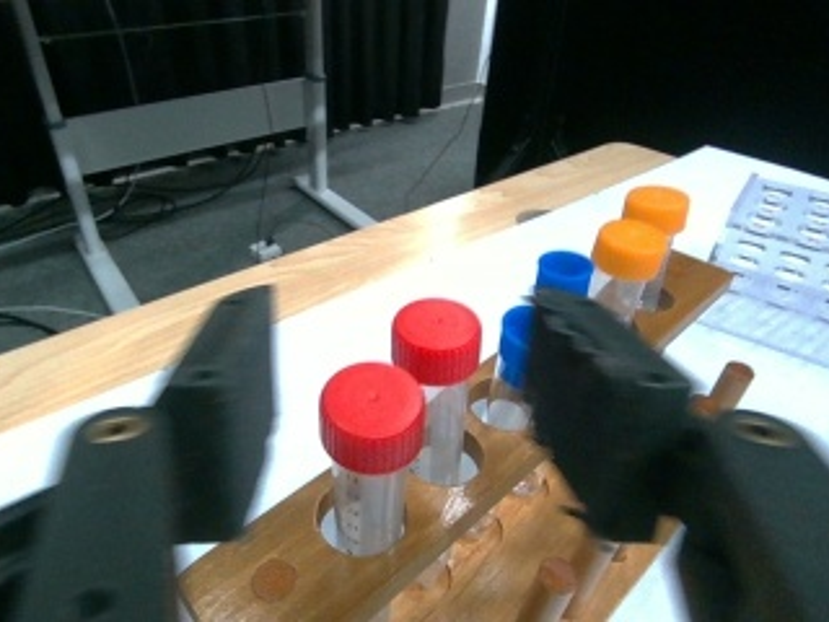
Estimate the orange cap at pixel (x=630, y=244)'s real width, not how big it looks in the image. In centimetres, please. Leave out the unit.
2.1

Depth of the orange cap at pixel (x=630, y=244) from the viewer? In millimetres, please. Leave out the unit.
174

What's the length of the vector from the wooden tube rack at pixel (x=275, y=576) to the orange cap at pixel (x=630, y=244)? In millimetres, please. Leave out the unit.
140

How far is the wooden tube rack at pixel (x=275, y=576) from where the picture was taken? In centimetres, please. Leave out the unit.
12.9

